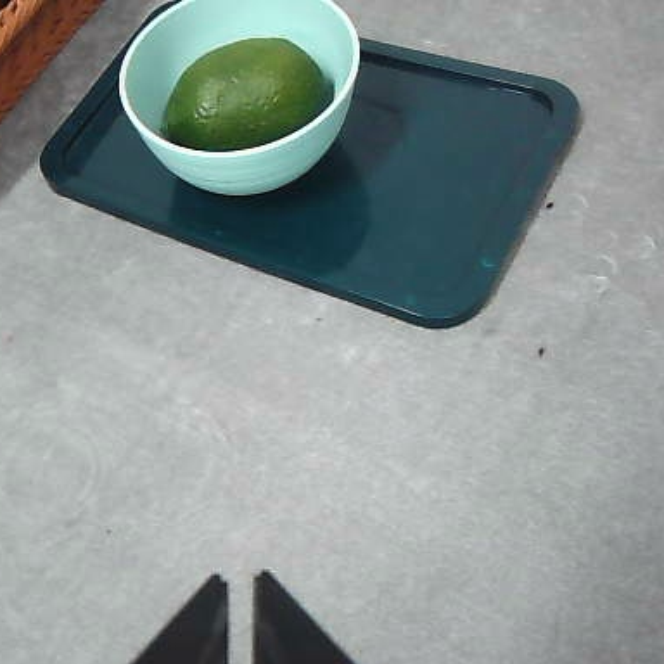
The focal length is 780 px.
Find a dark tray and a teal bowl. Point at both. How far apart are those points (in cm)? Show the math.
Dark tray: pixel (448, 192), depth ≈ 40.0 cm
Teal bowl: pixel (313, 142), depth ≈ 37.1 cm
Difference across the image ≈ 7.3 cm
Depth difference = 40.0 − 37.1 = 2.9 cm
Straight-line distance = √(difference across the image² + depth difference²) = √(7.3² + 2.9²) = 7.9 cm
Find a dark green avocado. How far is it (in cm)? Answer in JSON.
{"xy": [249, 95], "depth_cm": 38.5}
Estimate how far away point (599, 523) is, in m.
0.317
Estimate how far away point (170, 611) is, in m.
0.328
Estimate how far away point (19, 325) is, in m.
0.410
